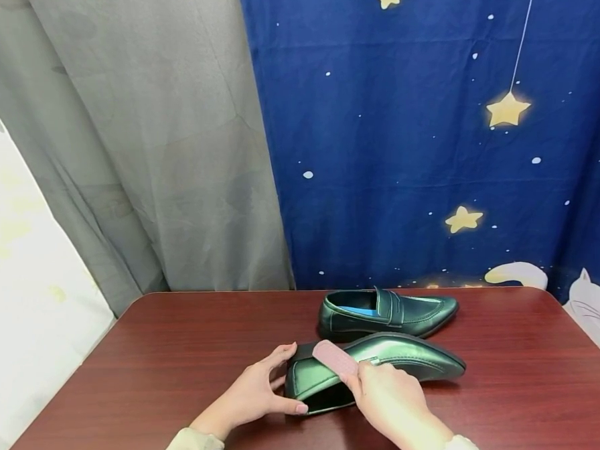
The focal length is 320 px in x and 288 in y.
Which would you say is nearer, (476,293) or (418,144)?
(418,144)

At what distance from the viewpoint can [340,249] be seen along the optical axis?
0.694m

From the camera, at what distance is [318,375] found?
49.5 centimetres

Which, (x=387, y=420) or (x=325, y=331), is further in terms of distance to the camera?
(x=325, y=331)

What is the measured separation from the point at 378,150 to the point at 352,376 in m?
0.411

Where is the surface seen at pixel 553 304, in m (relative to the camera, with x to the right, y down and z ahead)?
(0.565, 0.199, 0.644)

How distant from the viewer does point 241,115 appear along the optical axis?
0.572m

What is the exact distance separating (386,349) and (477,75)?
1.694 feet

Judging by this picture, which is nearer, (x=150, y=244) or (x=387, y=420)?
(x=387, y=420)

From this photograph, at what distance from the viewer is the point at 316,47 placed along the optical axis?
48.3 cm

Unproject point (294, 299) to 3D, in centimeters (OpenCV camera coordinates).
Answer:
(-1.3, 19.8, 77.3)

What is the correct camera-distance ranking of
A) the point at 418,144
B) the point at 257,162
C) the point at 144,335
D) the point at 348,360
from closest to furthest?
the point at 348,360 < the point at 418,144 < the point at 257,162 < the point at 144,335

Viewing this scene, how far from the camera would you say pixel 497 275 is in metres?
0.692

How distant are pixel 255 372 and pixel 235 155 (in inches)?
16.10

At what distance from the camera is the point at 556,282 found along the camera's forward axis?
26.16 inches

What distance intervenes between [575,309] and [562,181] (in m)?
0.298

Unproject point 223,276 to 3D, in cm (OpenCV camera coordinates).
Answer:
(-17.9, 13.6, 78.4)

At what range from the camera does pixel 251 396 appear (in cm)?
45.6

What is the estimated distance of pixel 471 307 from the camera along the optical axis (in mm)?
665

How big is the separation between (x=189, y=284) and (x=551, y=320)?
0.828 m

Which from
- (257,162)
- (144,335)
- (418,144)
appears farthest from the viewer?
(144,335)

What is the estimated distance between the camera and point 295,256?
2.364 ft

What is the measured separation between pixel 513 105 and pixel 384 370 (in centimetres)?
51.6
